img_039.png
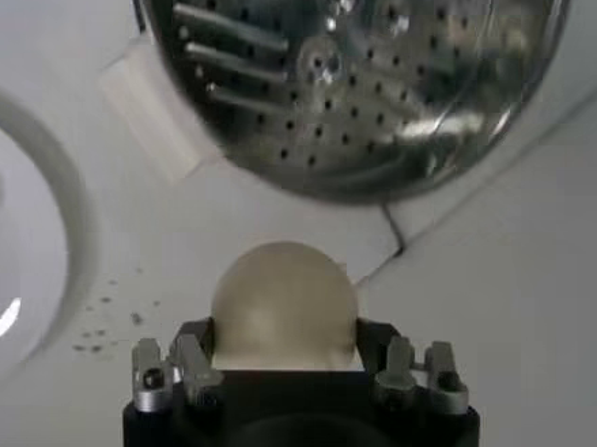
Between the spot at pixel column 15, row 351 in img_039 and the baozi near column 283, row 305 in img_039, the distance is 405 millimetres.
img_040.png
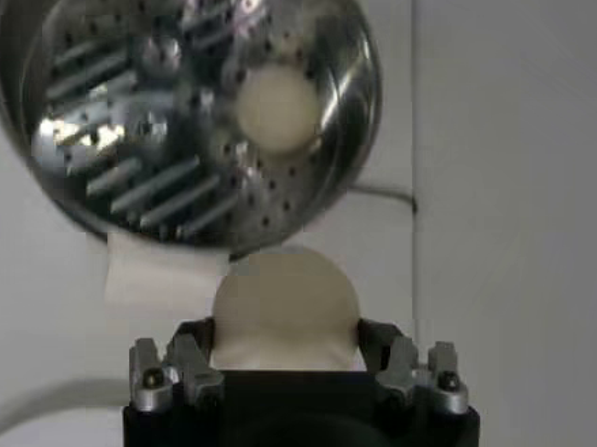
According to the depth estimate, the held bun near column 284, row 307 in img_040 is 221 millimetres from the camera.
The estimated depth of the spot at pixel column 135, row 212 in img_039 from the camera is 471 millimetres.
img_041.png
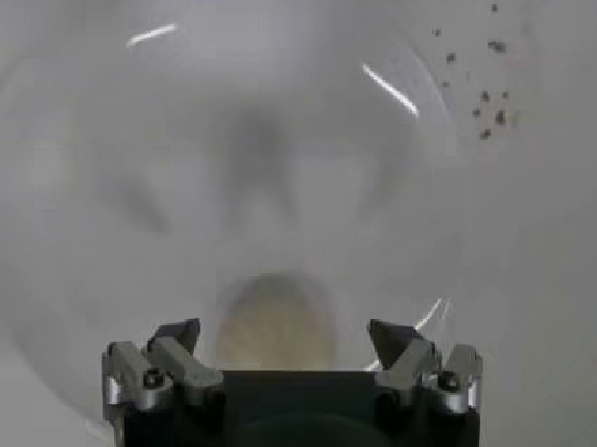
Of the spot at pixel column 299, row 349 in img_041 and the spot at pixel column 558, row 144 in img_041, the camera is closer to the spot at pixel column 299, row 349 in img_041.
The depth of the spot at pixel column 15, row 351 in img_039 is 465 millimetres.
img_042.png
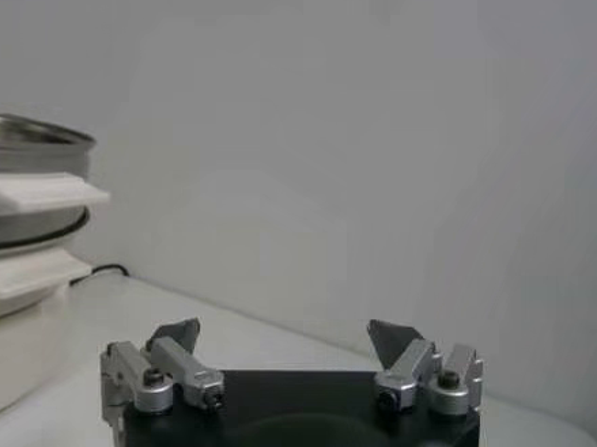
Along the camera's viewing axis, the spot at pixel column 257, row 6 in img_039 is 318 millimetres out.
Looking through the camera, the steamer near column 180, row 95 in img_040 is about 391 millimetres away.
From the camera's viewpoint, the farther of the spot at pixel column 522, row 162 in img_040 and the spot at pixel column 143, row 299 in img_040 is the spot at pixel column 522, row 162 in img_040.
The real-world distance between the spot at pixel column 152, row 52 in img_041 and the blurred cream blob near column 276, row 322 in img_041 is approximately 199 millimetres.
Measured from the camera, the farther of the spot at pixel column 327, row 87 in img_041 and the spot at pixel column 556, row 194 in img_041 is the spot at pixel column 556, row 194 in img_041.
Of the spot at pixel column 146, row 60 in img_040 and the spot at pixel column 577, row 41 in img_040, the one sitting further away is the spot at pixel column 577, row 41 in img_040.
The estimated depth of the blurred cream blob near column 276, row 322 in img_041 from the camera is 311 millimetres.
